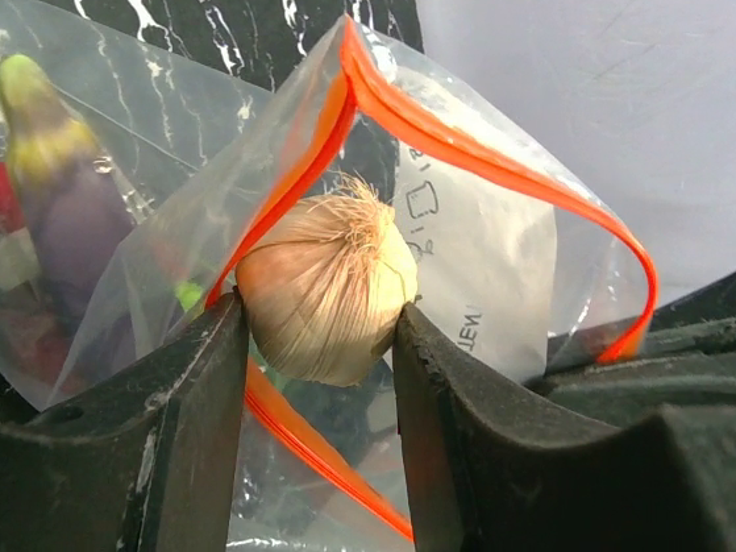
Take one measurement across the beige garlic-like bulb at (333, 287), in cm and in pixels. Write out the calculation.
Physical size ≈ 4.3 cm
Opposite edges: (265, 356), (395, 225)
Apparent size = √((395 − 265)² + (356 − 225)²) = 185 px
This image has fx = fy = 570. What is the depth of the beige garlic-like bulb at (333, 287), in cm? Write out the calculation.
Distance from the camera = focal length × physical size / apparent size = 570 × 4.3 / 185 = 13.2 cm
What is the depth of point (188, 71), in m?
0.360
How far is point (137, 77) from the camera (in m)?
0.328
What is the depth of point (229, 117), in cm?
39.0
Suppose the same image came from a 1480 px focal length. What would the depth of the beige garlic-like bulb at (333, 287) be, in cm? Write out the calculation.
Distance from the camera = focal length × physical size / apparent size = 1480 × 4.3 / 185 = 34.4 cm
